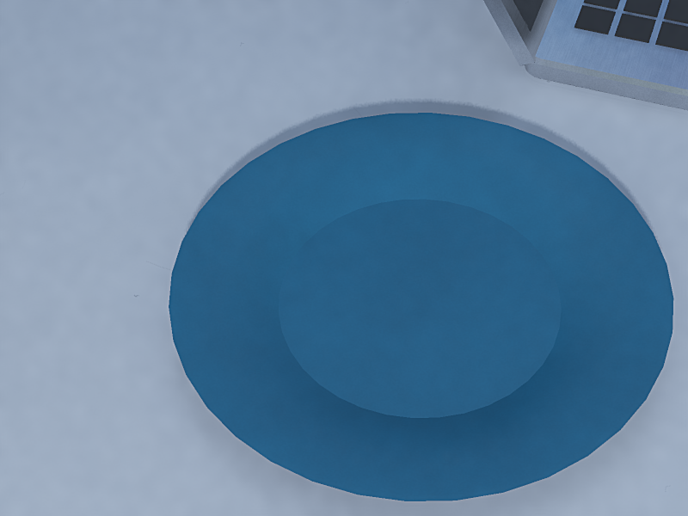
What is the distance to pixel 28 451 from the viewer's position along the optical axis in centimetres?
55.0

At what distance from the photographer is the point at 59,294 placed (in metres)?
0.600

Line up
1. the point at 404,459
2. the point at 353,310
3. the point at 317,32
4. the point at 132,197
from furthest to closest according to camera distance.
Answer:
the point at 317,32, the point at 132,197, the point at 353,310, the point at 404,459

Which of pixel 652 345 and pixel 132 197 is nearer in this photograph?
pixel 652 345

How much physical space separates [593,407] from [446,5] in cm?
25.1

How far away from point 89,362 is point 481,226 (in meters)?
0.170

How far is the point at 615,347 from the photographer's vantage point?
1.845 feet

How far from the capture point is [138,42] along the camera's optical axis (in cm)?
70.2

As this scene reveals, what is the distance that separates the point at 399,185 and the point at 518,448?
14.3 cm

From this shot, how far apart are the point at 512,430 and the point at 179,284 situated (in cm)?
14.4

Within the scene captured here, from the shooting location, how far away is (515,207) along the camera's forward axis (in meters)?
0.617

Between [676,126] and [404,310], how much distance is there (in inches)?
6.44

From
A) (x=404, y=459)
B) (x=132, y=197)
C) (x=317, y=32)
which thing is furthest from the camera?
(x=317, y=32)

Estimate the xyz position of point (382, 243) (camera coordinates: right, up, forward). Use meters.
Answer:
(0.016, 0.006, 0.609)

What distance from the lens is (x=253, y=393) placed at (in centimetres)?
55.1

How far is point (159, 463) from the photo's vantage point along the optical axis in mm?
545

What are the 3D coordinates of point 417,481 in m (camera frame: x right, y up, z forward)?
(0.026, -0.079, 0.523)

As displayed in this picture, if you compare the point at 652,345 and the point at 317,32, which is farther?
the point at 317,32

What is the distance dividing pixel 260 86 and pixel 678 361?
0.766 ft

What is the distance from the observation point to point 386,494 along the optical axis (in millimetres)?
518

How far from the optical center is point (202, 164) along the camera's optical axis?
64.7cm

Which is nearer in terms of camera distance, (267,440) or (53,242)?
(267,440)

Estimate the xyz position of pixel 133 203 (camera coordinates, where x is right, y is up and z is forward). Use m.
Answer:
(-0.090, 0.023, 0.633)
